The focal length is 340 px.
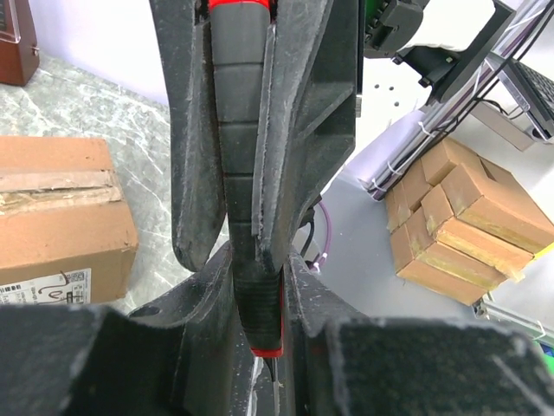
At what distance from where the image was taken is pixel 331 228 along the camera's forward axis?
25.26 inches

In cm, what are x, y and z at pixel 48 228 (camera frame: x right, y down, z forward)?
(-20.7, 1.7, 30.6)

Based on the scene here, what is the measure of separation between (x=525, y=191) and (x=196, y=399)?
0.787 m

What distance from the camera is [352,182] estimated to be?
789 mm

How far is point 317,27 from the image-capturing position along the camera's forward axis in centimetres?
9.0

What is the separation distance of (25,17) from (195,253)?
25.55 inches

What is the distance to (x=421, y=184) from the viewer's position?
0.664m

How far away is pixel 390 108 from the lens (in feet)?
1.394

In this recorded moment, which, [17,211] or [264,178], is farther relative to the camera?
[17,211]

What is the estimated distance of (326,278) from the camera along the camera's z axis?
0.556 metres

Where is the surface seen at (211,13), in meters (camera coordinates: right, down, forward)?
(-0.018, -0.055, 0.094)

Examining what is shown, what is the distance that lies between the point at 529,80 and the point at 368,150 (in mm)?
321

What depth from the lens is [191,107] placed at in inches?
3.75

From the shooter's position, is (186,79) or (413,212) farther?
(413,212)

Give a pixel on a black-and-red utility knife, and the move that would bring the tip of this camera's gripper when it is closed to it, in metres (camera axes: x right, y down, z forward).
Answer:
[241, 130], offset (-0.004, -0.041, -0.052)

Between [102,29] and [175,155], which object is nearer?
[175,155]

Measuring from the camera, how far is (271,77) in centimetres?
9.1

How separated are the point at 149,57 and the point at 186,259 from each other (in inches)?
26.86
